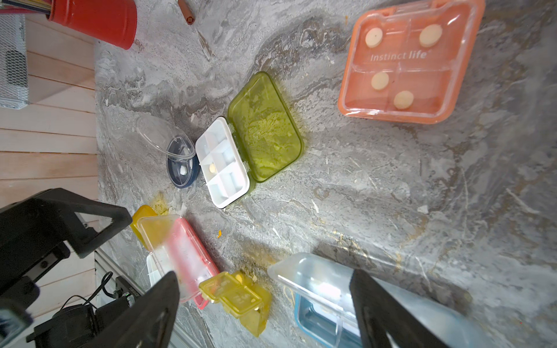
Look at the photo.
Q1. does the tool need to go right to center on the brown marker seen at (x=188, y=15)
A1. no

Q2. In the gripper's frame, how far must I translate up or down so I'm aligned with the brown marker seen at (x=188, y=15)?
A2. Go 15.0 cm up.

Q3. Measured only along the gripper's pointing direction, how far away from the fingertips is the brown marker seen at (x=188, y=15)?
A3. Around 27.7 cm forward.

